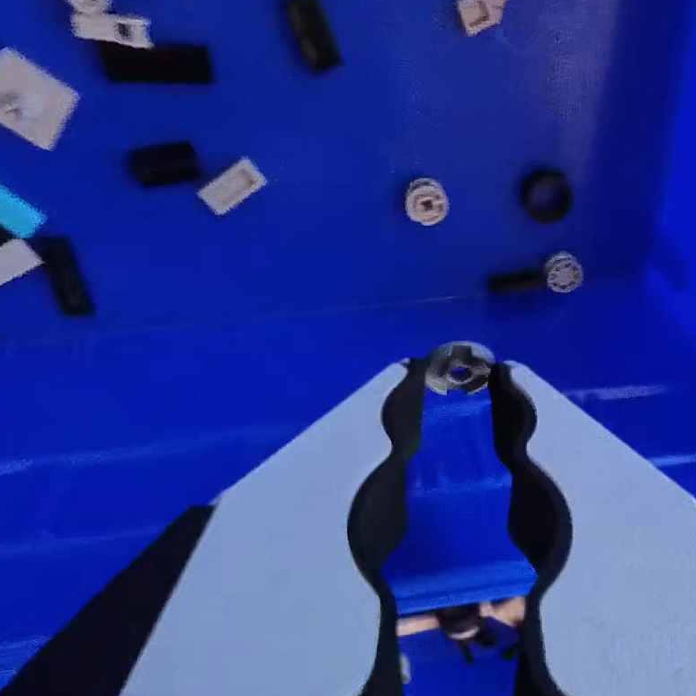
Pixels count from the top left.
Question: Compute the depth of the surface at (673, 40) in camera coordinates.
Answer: About 18.9 cm from the camera.

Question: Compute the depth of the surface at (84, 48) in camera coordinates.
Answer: About 18.9 cm from the camera.

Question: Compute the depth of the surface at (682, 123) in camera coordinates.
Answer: About 19.9 cm from the camera.

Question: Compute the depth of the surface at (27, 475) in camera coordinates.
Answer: About 19.7 cm from the camera.

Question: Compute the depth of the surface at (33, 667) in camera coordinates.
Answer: About 7.6 cm from the camera.

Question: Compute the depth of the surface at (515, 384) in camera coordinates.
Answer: About 12.1 cm from the camera.

